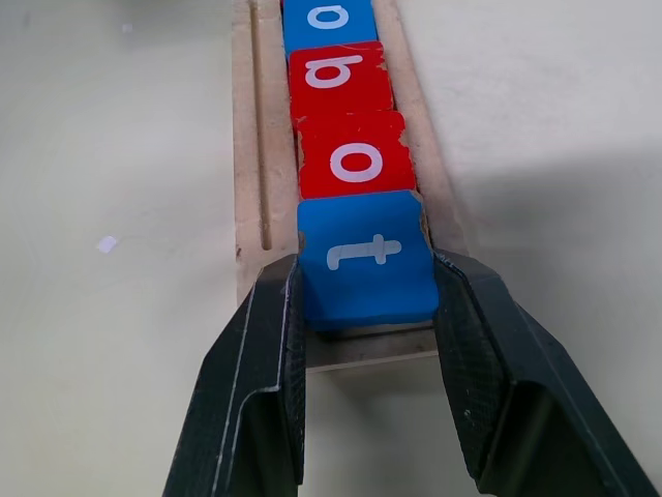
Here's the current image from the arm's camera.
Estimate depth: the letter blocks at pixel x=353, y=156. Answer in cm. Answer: Roughly 11.1 cm.
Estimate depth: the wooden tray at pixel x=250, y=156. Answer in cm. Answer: Roughly 12.0 cm.
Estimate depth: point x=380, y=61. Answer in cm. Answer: Roughly 12.9 cm.
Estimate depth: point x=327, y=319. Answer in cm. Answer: Roughly 8.8 cm.
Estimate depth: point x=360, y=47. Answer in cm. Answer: Roughly 13.2 cm.
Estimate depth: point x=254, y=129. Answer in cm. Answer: Roughly 12.4 cm.
